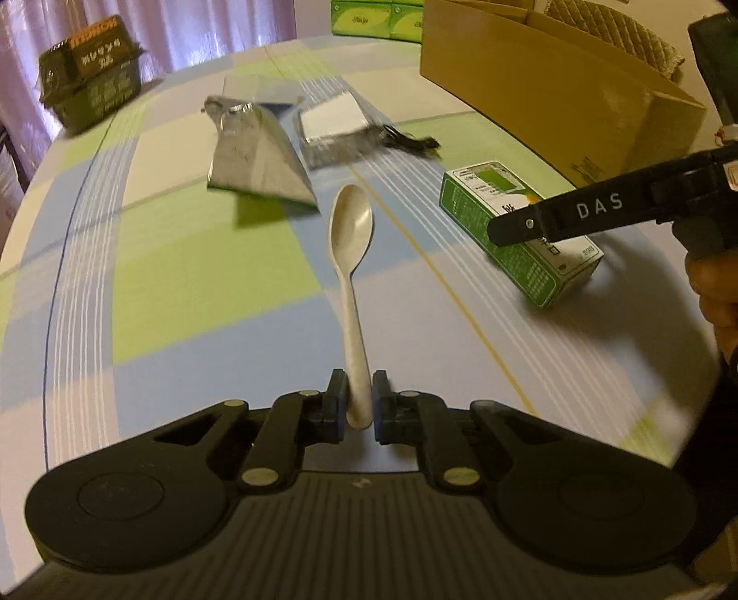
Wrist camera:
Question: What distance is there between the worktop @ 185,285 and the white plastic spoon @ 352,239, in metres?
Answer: About 0.120 metres

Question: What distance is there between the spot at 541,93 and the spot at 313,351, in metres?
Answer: About 0.313 metres

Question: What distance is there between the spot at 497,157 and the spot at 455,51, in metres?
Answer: About 0.171 metres

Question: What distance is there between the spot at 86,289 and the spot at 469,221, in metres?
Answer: About 0.299 metres

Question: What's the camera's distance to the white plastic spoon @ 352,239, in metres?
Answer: About 0.234 metres

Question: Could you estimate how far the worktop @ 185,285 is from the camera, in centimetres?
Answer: About 21.3 centimetres

